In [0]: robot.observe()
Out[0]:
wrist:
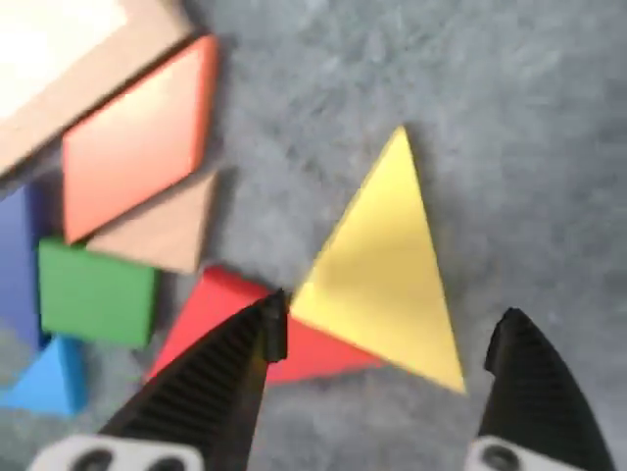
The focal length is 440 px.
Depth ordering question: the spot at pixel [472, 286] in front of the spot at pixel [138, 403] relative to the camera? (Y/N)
N

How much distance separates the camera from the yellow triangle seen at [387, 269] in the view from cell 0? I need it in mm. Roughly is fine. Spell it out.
one hundred thirty-seven millimetres

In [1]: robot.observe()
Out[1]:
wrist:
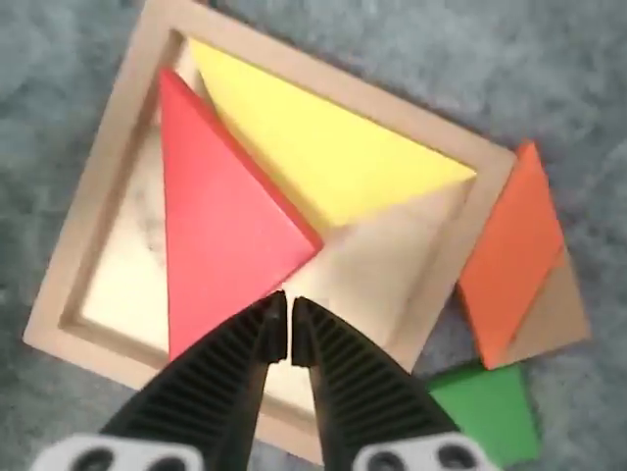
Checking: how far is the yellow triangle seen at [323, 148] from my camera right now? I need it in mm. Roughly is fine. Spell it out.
one hundred thirty-seven millimetres

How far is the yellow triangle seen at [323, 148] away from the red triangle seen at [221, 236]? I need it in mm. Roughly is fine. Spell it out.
forty-two millimetres

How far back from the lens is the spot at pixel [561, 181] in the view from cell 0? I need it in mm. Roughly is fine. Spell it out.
one hundred twenty-nine millimetres

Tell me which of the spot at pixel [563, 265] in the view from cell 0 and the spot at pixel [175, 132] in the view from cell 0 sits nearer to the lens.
the spot at pixel [175, 132] in the view from cell 0

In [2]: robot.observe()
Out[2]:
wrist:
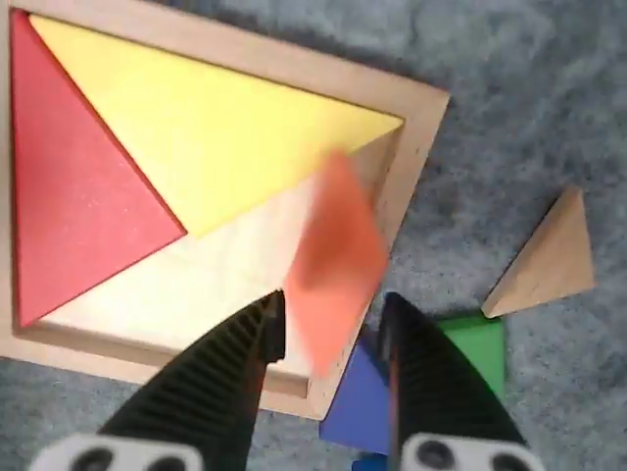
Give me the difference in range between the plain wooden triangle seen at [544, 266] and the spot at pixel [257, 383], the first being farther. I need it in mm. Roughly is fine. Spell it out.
thirty-five millimetres

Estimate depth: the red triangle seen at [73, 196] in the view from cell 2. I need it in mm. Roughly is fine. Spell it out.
one hundred thirty-three millimetres

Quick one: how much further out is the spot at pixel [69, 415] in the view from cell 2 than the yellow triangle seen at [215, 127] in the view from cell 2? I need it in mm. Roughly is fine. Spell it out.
fifty-eight millimetres

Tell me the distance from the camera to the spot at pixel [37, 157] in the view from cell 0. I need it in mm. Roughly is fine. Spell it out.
one hundred thirty-one millimetres

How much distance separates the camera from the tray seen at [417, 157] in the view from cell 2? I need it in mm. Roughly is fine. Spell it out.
one hundred twenty-five millimetres

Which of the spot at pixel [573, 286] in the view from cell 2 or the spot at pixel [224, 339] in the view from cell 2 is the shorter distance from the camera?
the spot at pixel [224, 339] in the view from cell 2

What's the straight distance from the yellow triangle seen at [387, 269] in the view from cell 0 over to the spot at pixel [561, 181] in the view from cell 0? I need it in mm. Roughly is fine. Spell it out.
fifty-six millimetres

